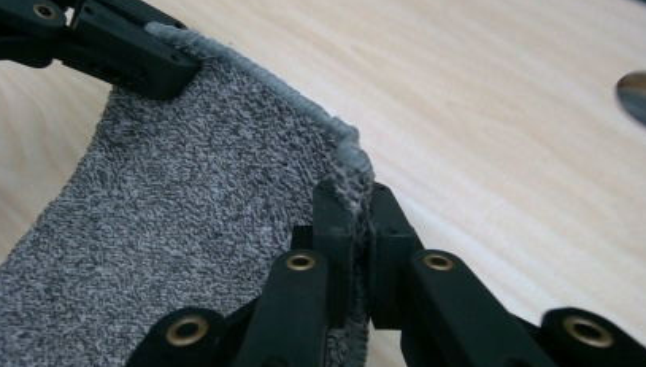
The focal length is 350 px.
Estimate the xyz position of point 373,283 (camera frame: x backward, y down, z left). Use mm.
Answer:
(-78, 23, -11)

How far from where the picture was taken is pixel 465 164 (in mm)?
191

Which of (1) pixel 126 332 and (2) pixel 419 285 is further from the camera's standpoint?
(1) pixel 126 332

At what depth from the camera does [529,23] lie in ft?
0.795

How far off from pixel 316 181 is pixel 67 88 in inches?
8.04

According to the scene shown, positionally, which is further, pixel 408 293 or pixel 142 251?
pixel 142 251

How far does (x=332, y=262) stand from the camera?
7.4 cm

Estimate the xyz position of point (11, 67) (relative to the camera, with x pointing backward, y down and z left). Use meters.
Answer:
(-0.220, -0.075, 0.202)

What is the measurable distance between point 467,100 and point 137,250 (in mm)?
194

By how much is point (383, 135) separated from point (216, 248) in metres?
0.118

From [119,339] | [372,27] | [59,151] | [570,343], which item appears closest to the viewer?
[570,343]

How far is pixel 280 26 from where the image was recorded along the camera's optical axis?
0.237m

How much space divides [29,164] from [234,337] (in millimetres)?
200

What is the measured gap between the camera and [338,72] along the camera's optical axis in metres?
0.219

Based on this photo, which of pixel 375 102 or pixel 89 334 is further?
pixel 375 102

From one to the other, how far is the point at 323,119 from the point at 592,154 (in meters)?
0.180

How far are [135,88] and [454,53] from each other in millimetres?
197

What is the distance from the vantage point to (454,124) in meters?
0.203

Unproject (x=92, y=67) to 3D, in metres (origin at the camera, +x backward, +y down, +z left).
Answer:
(-0.100, -0.034, 0.068)

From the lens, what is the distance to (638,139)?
200 mm

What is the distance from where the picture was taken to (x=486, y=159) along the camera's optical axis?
0.192 meters

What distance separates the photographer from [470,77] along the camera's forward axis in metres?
0.219

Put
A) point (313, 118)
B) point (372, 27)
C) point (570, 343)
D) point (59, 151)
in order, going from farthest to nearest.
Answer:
point (372, 27) → point (59, 151) → point (313, 118) → point (570, 343)
